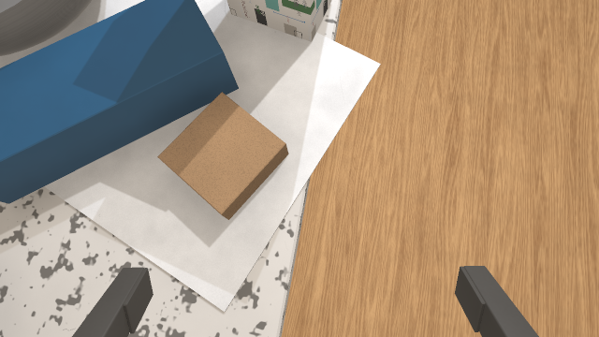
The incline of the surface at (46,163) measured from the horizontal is 90 degrees.
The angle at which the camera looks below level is 73 degrees.
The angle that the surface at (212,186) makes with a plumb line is 90 degrees.
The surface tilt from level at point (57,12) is 75 degrees.
